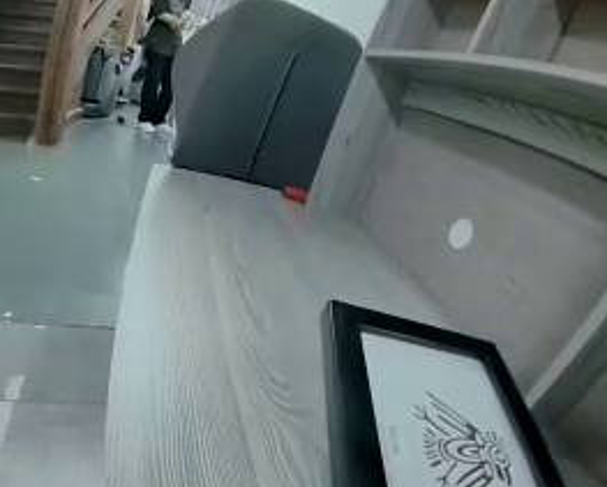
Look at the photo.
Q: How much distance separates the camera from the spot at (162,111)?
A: The camera is 347.2 cm from the spot at (162,111).
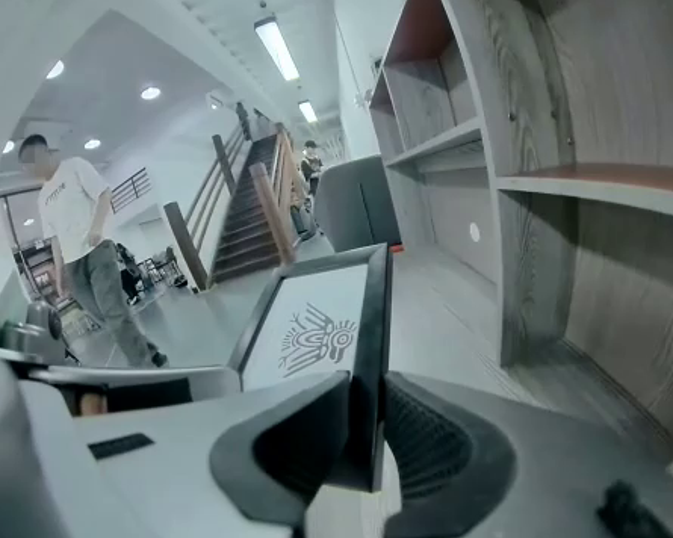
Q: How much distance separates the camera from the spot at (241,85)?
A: The camera is 243.5 cm from the spot at (241,85).
